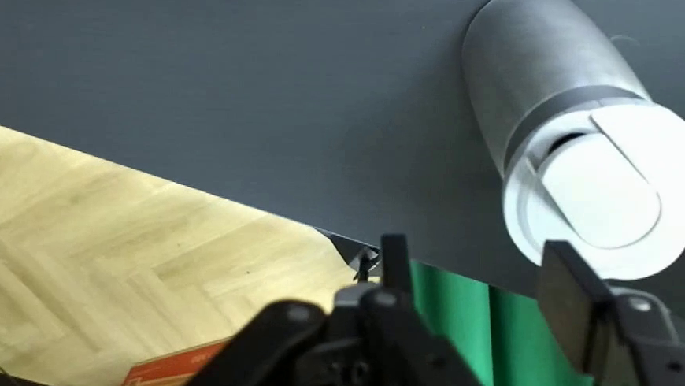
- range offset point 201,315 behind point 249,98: 1141 millimetres
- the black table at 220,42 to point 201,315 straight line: 1287 millimetres
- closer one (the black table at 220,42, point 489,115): point 489,115
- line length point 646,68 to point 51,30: 480 millimetres
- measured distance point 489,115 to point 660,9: 201 millimetres
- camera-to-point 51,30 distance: 488 millimetres
